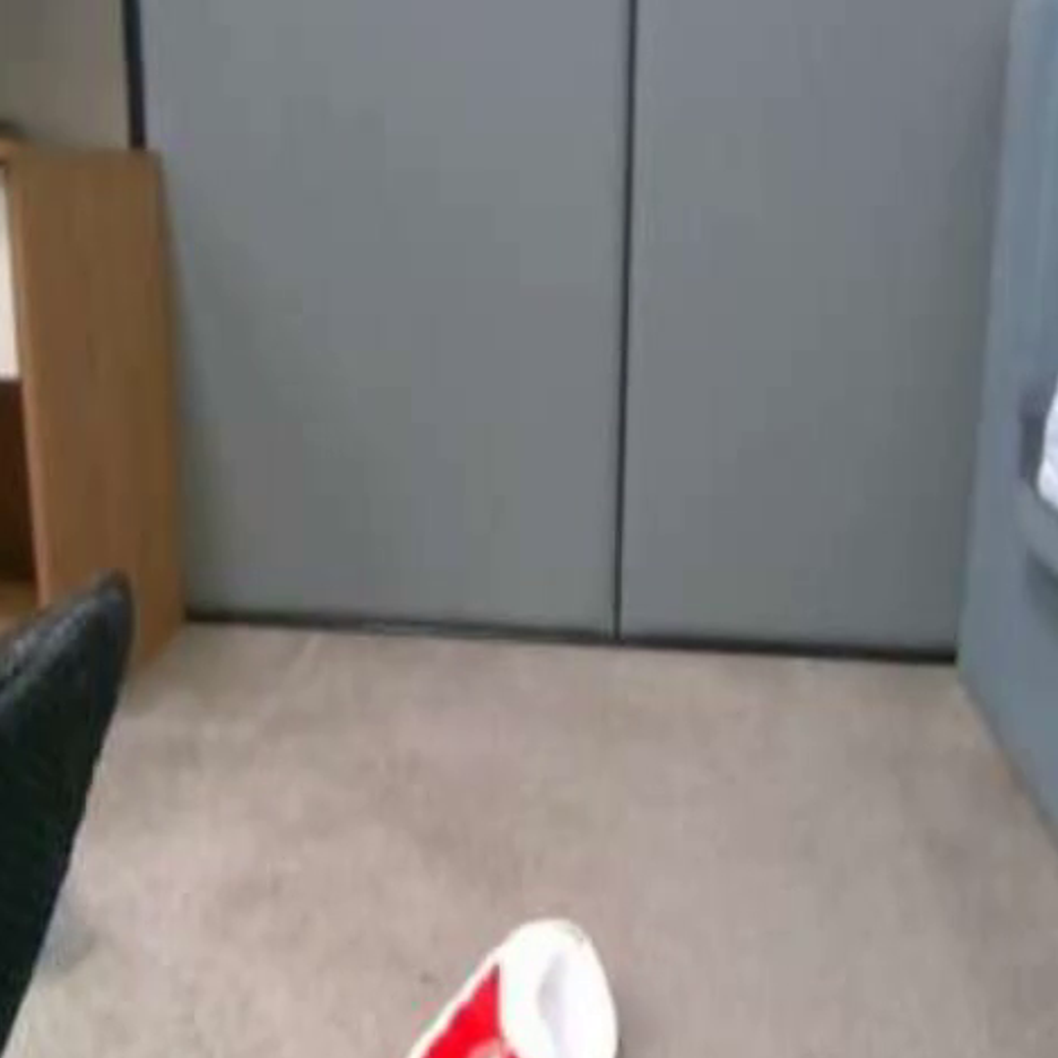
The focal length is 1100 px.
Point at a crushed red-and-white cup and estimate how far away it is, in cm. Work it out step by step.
Position in the image: (516, 1054)
Endpoints: (423, 1031), (615, 1006)
Size in the image = sqrt((615 - 423)^2 + (1031 - 1006)^2) = 194 px
Real size ≈ 12.4 cm
Distance from the camera = focal length * real size / size in the image = 1100 * 12.4 / 194 = 70.3 cm
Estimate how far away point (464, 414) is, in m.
1.31
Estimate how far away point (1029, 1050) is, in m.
0.72
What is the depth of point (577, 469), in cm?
131.4
